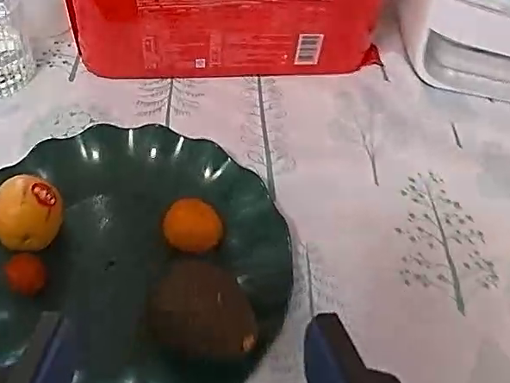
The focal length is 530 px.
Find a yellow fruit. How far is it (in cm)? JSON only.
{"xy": [26, 205], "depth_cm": 34.2}
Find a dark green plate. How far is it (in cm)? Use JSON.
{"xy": [117, 178], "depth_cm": 40.8}
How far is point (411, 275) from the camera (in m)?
0.36
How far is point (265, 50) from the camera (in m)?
0.47
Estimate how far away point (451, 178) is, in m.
0.41
